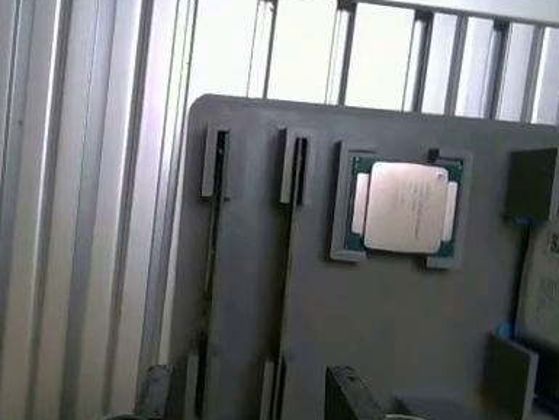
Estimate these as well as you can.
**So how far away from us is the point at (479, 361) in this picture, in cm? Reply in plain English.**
Seen from the camera, the point at (479, 361) lies at a depth of 30.6 cm.

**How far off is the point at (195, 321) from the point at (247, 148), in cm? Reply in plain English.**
The distance of the point at (247, 148) from the point at (195, 321) is about 9.1 cm.

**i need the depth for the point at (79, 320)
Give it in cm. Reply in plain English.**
From the viewpoint of this photo, the point at (79, 320) is 27.9 cm away.

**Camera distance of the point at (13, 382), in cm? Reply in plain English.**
The range from the camera to the point at (13, 382) is 27.5 cm.

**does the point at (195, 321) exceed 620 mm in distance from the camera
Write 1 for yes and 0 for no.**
0

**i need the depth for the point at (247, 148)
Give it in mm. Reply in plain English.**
The camera is separated from the point at (247, 148) by 285 mm.

